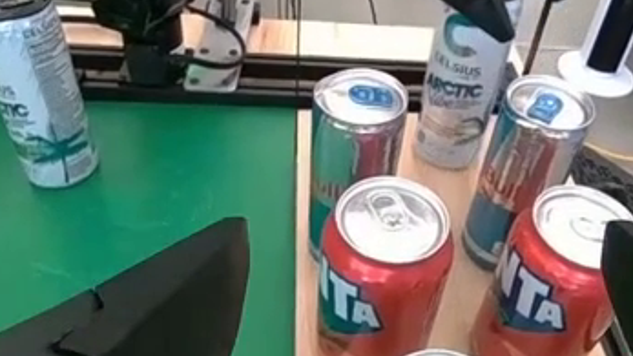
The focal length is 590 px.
Input: With respect to the gripper, is the pale can near (x=456, y=88) located on the left or on the right? Tell me briefly.
Output: Right.
Input: What's the approach distance from the fingertips to the pale can near (x=456, y=88)? Give it in mm. Tell me briefly.
Output: Roughly 318 millimetres.
